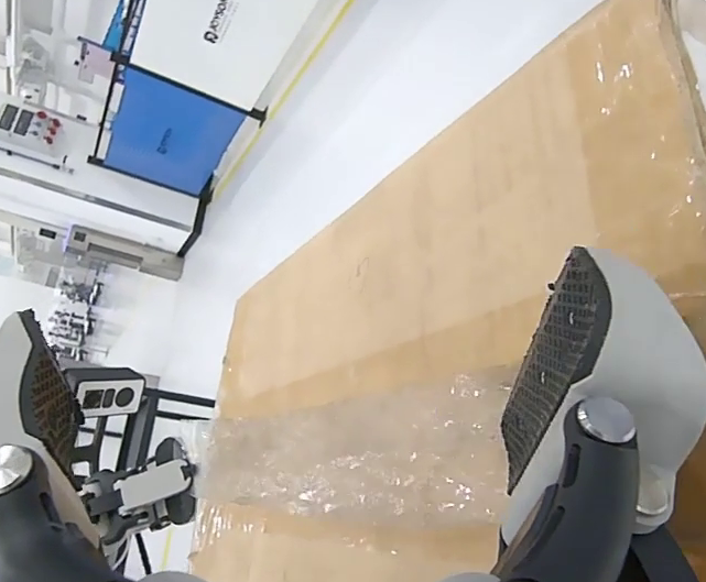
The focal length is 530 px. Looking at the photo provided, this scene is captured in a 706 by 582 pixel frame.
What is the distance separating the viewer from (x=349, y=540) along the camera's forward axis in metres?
0.197

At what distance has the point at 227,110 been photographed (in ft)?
13.065

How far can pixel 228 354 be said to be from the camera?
14.13 inches

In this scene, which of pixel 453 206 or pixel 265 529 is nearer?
pixel 453 206

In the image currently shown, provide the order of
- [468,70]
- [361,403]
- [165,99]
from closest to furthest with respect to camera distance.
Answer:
1. [361,403]
2. [468,70]
3. [165,99]

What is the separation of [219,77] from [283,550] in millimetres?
3901

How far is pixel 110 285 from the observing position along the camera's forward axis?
5.567 metres

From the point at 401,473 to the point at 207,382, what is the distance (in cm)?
346.8

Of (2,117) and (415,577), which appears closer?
(415,577)

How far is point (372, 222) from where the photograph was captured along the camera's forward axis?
0.776 feet

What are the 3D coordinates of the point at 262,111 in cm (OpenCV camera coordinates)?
(-73.2, -134.2, 396.7)

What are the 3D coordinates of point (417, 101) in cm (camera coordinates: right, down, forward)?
(22.2, -70.6, 197.0)

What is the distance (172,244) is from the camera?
520.3cm

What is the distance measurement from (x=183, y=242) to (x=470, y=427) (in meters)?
5.287

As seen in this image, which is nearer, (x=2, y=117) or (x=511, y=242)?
(x=511, y=242)

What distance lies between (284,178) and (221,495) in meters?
3.056

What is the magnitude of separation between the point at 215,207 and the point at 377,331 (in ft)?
15.799

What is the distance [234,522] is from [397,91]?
82.95 inches

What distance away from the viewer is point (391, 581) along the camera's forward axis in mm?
175

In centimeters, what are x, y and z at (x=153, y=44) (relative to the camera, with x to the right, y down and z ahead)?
(-135.4, -161.9, 341.9)

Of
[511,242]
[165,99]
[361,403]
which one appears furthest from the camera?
[165,99]

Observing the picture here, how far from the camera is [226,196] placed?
14.822 ft

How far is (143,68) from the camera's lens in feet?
11.860
